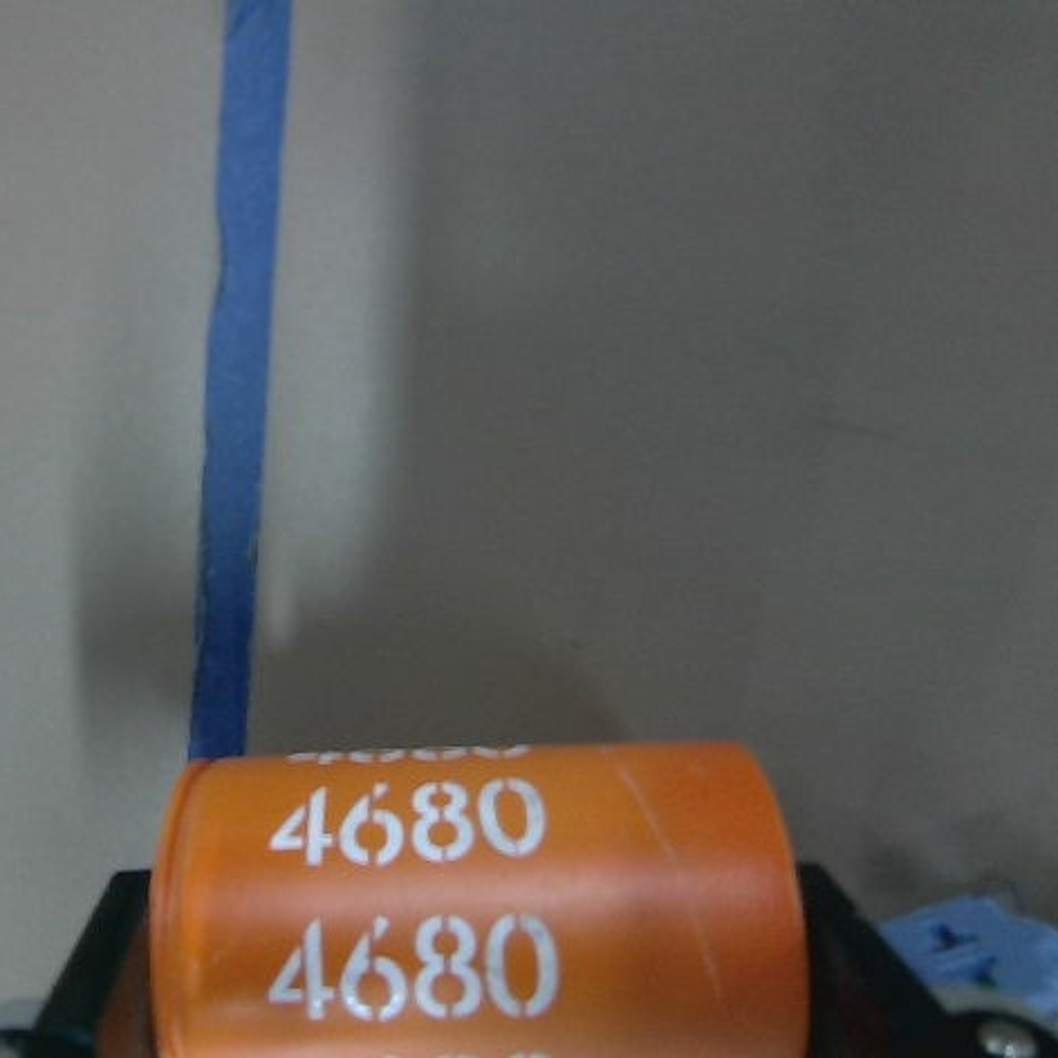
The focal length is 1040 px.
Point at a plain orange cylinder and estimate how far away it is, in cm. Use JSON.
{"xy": [429, 902], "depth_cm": 12.6}
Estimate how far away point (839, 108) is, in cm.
14.8
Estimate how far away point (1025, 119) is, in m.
0.146
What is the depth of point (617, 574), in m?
0.162
